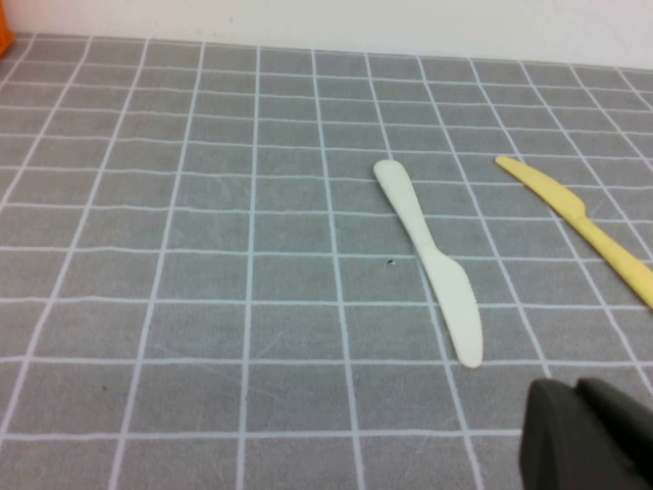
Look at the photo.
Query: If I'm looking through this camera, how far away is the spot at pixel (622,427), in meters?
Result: 0.095
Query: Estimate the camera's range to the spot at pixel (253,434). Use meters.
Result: 0.272
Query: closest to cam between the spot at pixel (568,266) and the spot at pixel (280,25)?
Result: spot at pixel (568,266)
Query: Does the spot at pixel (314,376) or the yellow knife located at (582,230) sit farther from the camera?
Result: yellow knife located at (582,230)
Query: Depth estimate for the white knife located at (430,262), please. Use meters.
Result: 0.361
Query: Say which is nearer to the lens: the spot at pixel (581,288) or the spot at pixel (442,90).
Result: spot at pixel (581,288)
